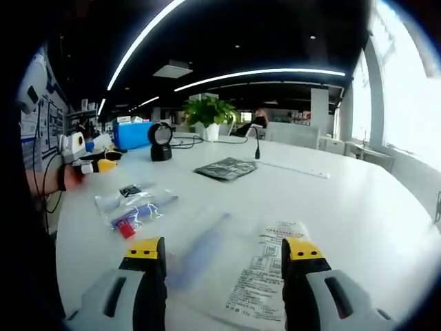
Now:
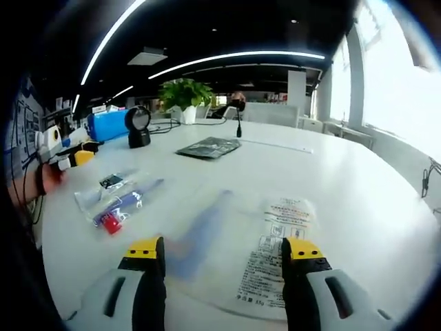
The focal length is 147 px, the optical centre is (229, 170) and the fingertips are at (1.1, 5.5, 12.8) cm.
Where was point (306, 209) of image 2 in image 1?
[301, 231]
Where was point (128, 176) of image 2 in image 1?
[146, 188]
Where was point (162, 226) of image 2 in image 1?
[168, 238]
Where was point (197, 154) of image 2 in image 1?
[213, 175]
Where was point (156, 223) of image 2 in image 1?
[165, 234]
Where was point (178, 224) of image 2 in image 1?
[181, 240]
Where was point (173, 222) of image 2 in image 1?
[178, 237]
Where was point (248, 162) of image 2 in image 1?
[260, 185]
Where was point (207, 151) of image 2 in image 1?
[224, 172]
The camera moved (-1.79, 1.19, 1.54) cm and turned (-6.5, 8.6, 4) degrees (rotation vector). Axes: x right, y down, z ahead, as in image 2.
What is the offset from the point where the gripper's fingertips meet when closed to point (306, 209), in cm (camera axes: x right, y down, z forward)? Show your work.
Same point in image 1: (301, 231)
Lens distortion: too large to triangulate
Depth by eye ≈ 16.2 cm
Right of the camera ≈ 9.7 cm
Down from the camera ≈ 5.0 cm
Offset = (right, down, depth) - fingertips = (9.7, 5.0, 16.2) - (1.1, 5.5, 12.8) = (8.6, -0.5, 3.4) cm
Between the fingers? no
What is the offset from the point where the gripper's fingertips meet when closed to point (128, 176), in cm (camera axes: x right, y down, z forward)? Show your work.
Same point in image 1: (146, 188)
Lens distortion: too large to triangulate
Depth by eye ≈ 22.1 cm
Right of the camera ≈ -18.5 cm
Down from the camera ≈ 1.1 cm
Offset = (right, down, depth) - fingertips = (-18.5, 1.1, 22.1) - (1.1, 5.5, 12.8) = (-19.6, -4.4, 9.3) cm
Between the fingers? no
